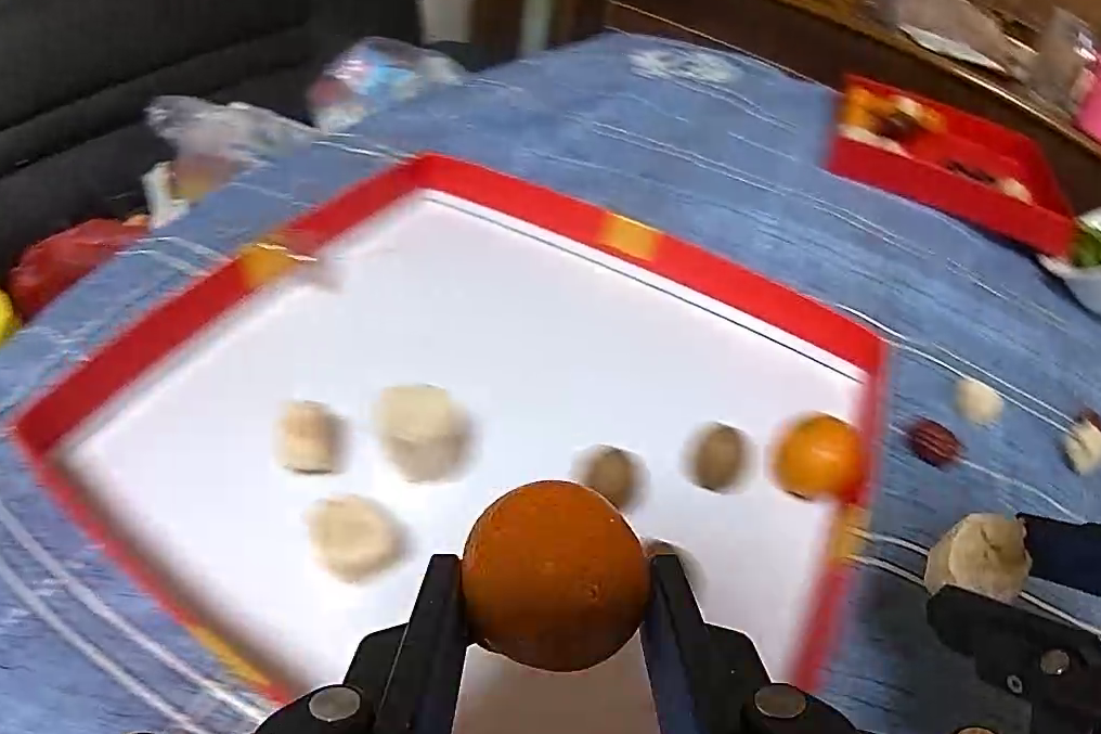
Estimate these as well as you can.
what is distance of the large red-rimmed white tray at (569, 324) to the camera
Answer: 29.5 cm
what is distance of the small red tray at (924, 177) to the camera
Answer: 46.0 cm
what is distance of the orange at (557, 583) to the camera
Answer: 9.9 cm
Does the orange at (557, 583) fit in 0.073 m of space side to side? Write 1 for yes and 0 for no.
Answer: 1
